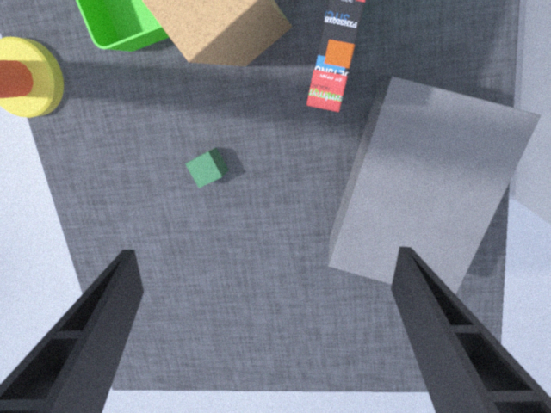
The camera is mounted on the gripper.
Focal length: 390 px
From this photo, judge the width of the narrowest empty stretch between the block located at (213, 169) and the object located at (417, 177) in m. 0.140 meters
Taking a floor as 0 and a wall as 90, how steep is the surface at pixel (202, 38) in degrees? 0 degrees
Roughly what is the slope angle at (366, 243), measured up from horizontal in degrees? 0 degrees
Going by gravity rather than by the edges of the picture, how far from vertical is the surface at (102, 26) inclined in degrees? 0 degrees
